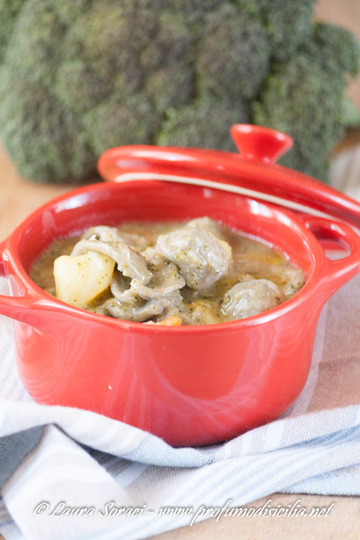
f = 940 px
From end to end, how long is the red pot handle seen at <260, 142>? Tell me briefly. -> close to 2cm
For a two-finger grasp, how wide is the potato chunk? Tell me briefly. -> 2cm wide.
I need to know which of the red pot handle seen at <260, 142> and the potato chunk is farther from the camera. Answer in a sentence. -> The red pot handle is farther.
